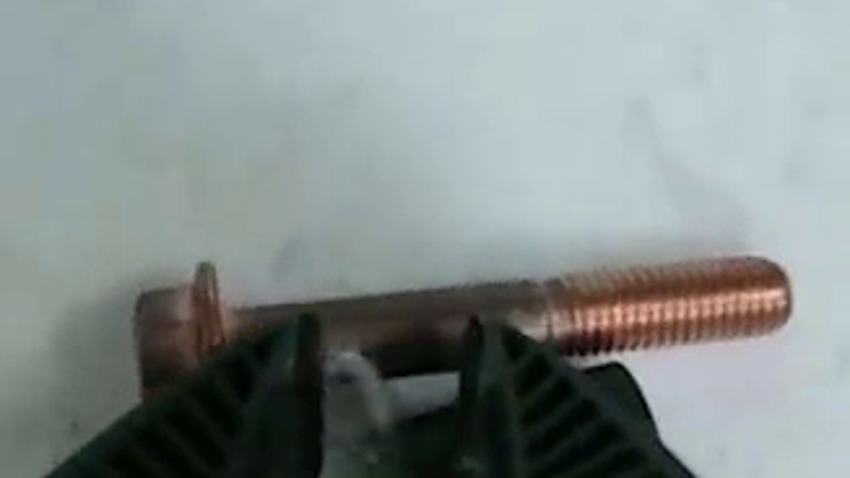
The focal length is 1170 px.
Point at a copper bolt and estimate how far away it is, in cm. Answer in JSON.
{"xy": [739, 297], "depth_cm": 12.6}
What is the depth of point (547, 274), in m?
0.133
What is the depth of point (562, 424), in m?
0.109
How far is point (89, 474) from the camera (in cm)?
10.0
